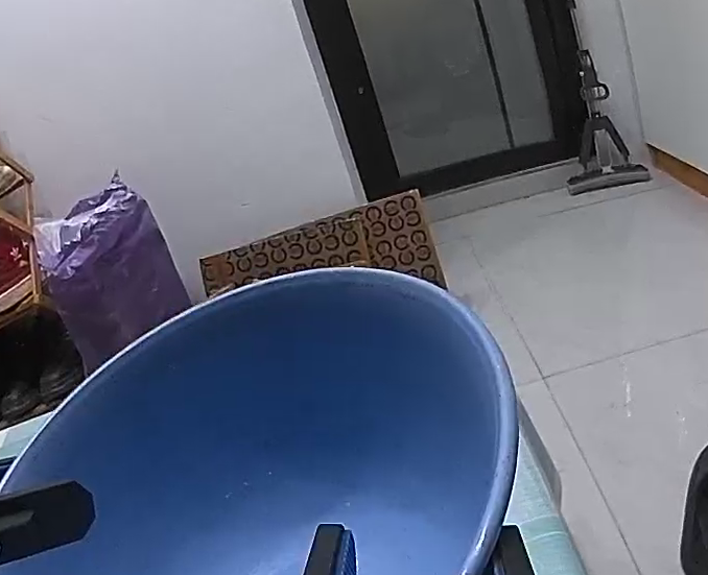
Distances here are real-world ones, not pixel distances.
Input: What's the as-the-crow-flies distance from pixel <605, 290> to pixel <535, 476>?
Output: 114.5 cm
Input: Under 20 cm from the camera, pixel <535, 476>?
Output: no
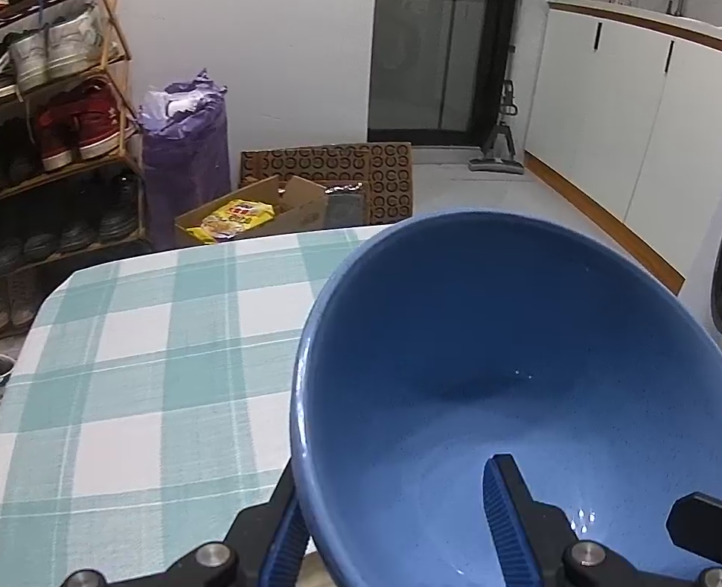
Input: What's the as-the-crow-flies distance from pixel <615, 55> to pixel <677, 266>?
Output: 83.0 cm
Input: Under 200 cm from the camera, pixel <678, 153>?
Output: yes
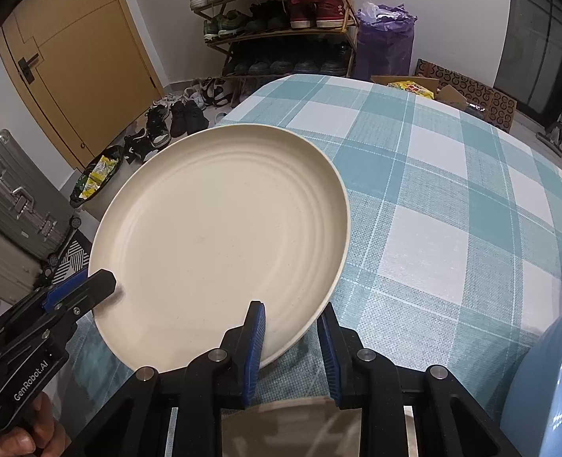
Input: What's the as-the-crow-flies distance from pixel <446, 213> to pixel <383, 195>?
Output: 6.5 cm
Input: Under 12 cm from the camera, pixel <446, 213>?
Output: no
